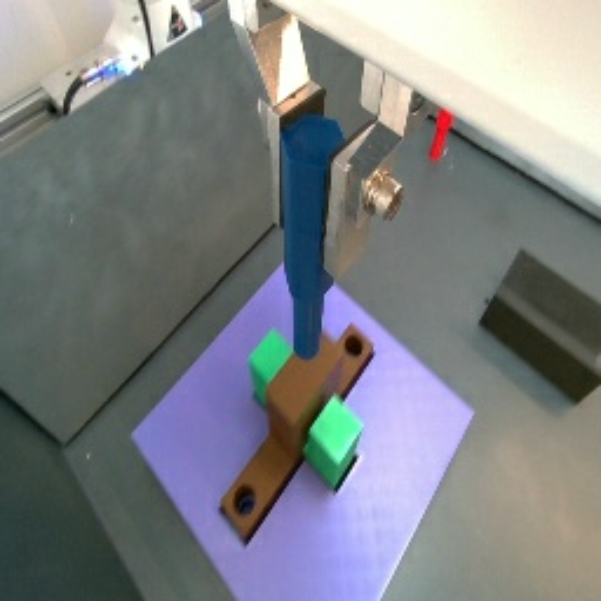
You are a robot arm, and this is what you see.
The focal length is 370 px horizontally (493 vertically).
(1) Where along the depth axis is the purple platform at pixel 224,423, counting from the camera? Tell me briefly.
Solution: It's roughly 34.4 cm from the lens.
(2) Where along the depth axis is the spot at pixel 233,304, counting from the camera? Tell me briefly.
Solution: It's roughly 46.8 cm from the lens.
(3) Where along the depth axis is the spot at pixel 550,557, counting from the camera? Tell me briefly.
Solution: It's roughly 33.9 cm from the lens.
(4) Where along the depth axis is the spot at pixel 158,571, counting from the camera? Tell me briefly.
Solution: It's roughly 33.8 cm from the lens.
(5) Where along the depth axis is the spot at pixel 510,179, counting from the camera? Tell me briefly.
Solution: It's roughly 56.1 cm from the lens.
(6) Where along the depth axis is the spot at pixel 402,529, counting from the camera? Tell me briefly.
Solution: It's roughly 30.2 cm from the lens.
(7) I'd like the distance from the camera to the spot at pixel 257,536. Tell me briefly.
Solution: Around 30.1 cm.
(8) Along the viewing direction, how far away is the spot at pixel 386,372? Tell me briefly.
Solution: Maybe 36.5 cm.
